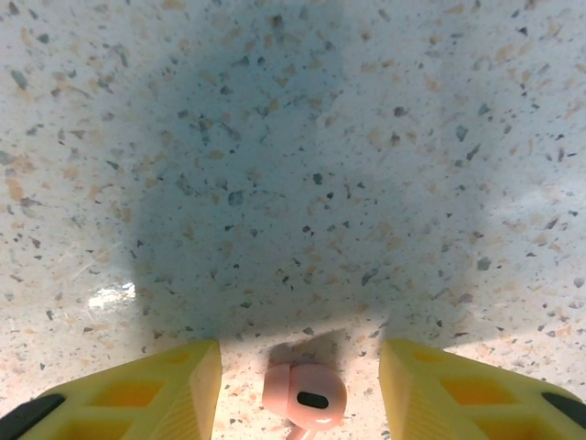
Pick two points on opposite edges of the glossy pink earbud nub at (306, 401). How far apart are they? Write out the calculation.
Actual span ≈ 2.1 cm
Endpoints: (262, 401), (345, 401)
Span in pixels = 345 - 262 = 83 px
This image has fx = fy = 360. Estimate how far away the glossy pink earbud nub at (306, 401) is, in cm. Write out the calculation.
Depth = focal length * actual span / span in pixels = 360 * 2.1 / 83 = 9.1 cm
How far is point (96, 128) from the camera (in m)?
0.068
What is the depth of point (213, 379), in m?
0.087
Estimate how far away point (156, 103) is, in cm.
6.7
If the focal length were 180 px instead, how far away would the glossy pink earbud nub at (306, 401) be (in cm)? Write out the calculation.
Depth = focal length * actual span / span in pixels = 180 * 2.1 / 83 = 4.6 cm
